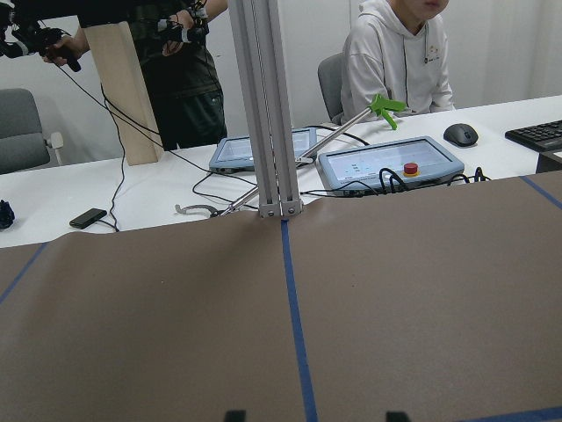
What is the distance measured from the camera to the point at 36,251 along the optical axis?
65.4 cm

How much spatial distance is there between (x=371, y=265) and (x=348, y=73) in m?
1.19

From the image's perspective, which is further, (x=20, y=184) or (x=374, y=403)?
(x=20, y=184)

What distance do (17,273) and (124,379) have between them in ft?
1.04

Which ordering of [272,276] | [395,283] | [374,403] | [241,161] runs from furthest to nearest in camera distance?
[241,161] → [272,276] → [395,283] → [374,403]

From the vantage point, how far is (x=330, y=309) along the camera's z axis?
1.511 feet

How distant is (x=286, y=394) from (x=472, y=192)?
456mm

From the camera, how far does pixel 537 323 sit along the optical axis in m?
0.41

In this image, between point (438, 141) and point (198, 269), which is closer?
point (198, 269)

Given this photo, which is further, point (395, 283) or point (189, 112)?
point (189, 112)

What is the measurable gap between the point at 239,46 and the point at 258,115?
0.309 feet

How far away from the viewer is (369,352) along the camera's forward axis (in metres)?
0.40

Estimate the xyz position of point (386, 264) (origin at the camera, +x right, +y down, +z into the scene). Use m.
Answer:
(0.135, 0.070, 0.517)

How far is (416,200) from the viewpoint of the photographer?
2.121 ft

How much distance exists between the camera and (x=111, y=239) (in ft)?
2.17

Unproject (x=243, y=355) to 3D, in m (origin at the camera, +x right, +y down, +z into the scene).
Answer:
(-0.039, 0.150, 0.417)

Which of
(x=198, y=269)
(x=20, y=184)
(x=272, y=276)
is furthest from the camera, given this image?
(x=20, y=184)

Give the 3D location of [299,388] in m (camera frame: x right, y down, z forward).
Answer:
(0.016, 0.166, 0.376)

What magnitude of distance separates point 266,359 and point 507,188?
18.87 inches

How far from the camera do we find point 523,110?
123.7 centimetres

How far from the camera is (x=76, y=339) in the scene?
468 millimetres

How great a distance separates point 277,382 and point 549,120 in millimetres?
1159

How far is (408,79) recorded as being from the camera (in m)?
1.60
